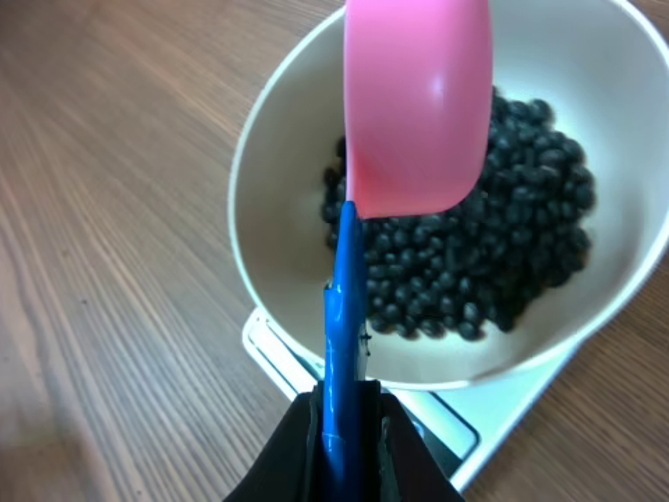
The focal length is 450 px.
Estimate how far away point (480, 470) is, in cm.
22.1
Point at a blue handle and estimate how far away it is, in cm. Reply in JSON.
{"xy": [346, 292], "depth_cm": 8.9}
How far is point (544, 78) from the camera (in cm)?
20.1
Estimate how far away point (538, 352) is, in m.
0.138
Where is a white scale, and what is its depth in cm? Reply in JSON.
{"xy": [467, 417], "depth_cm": 20.8}
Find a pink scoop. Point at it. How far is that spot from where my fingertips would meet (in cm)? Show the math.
Where the fingertips would meet: at (348, 416), depth: about 9.5 cm
Pink scoop: at (417, 41), depth: about 10.6 cm
Ahead = object depth - fingertip depth = 10.6 - 9.5 = 1.1 cm
Right of the fingertips: about 1.6 cm
Down from the fingertips: about -8.4 cm
Distance = sqrt(ahead^2 + right^2 + down^2) = sqrt(1.1^2 + 1.6^2 + (-8.4)^2) = 8.6 cm
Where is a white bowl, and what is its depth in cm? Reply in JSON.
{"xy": [584, 57], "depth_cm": 17.3}
